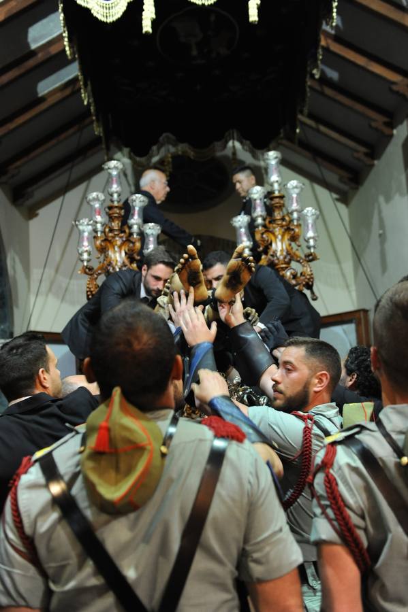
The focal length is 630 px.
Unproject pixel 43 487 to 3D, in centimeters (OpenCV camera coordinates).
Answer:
(-31, 35, 122)

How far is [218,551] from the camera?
117 cm

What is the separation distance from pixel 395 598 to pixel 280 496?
32 cm

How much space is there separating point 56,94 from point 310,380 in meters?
4.98

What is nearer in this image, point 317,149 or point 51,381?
point 51,381

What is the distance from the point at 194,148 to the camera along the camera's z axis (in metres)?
6.68

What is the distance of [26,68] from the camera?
219 inches

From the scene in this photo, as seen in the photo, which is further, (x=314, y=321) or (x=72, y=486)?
(x=314, y=321)

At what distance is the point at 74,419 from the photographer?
2057 millimetres

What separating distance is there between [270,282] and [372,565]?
3189 mm

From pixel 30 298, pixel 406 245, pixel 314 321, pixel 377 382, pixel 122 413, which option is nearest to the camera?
pixel 122 413

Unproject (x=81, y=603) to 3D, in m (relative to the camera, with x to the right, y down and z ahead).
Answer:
(-0.23, 0.56, 1.18)

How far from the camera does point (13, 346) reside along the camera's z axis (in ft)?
7.43

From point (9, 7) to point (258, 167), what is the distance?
4013 millimetres

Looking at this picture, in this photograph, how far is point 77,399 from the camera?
2.13 meters

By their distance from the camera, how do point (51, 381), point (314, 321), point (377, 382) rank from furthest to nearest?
1. point (314, 321)
2. point (377, 382)
3. point (51, 381)

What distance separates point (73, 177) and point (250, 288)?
4290mm

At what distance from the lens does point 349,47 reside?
5.76 metres

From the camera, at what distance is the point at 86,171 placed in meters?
8.02

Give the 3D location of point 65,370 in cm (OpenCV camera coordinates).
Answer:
(-124, 58, 566)

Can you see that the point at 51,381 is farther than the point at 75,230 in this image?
No

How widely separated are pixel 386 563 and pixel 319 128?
6.53 m

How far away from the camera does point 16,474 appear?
1254mm
